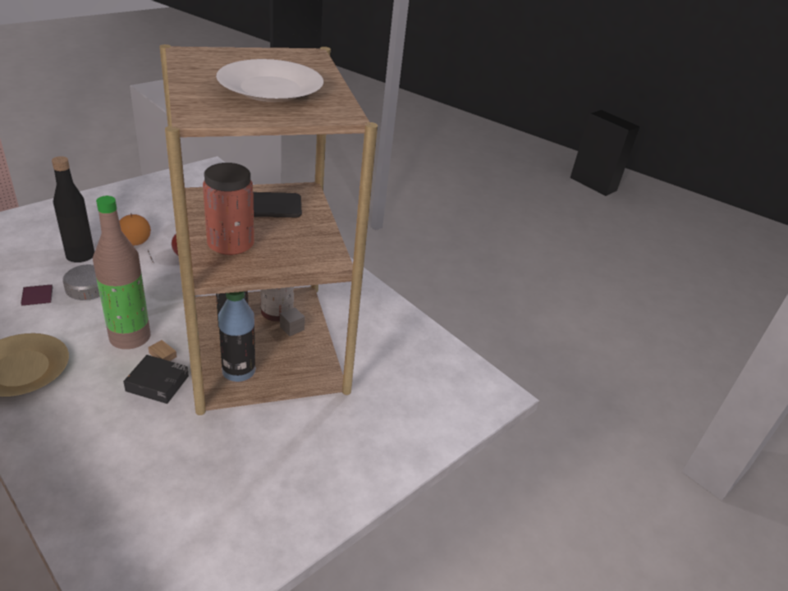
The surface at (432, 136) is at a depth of 4.11m.
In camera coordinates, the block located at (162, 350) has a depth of 1.24m.
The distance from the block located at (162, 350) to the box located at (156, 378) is 0.08m.
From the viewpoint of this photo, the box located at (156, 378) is 1.17m away.
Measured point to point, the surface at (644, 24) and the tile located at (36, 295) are 3.42m apart.
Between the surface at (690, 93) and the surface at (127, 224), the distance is 3.25m.
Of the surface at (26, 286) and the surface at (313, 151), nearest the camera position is the surface at (26, 286).
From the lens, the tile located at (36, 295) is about 1.34m away.
